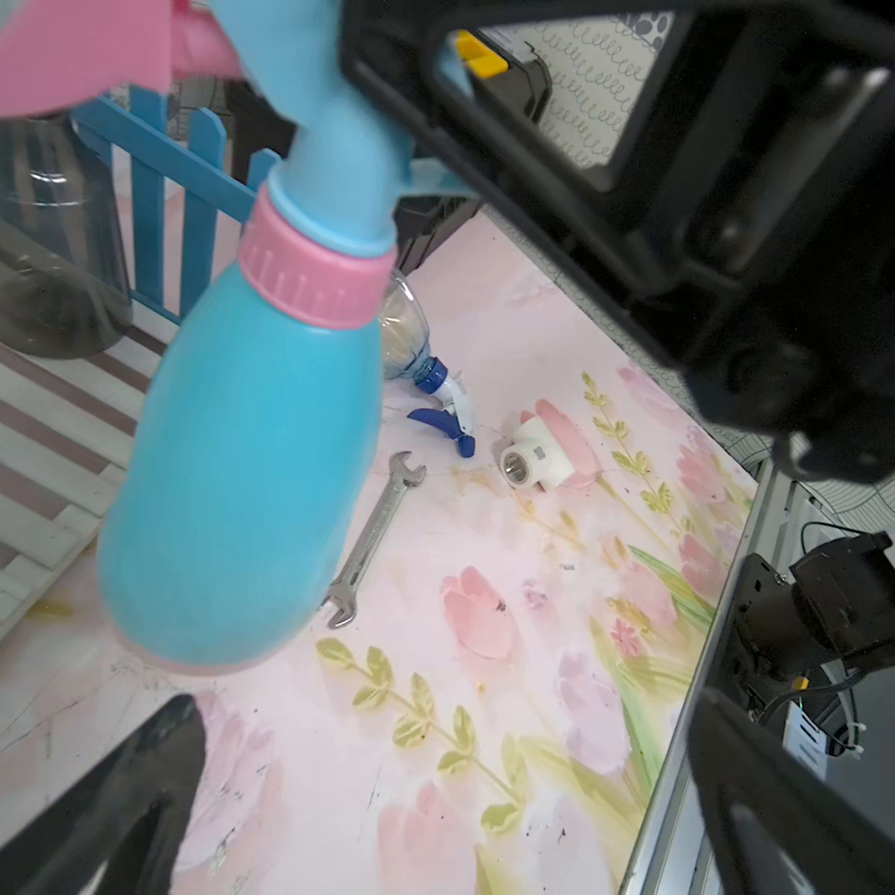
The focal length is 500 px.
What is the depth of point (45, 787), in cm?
23.1
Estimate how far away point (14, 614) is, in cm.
24.8
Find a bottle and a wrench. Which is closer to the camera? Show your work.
Bottle: pixel (30, 178), depth ≈ 25.0 cm
Wrench: pixel (407, 476), depth ≈ 41.6 cm
Compare the depths: 25.0 < 41.6
Closer to the camera: bottle
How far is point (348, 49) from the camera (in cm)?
7.7
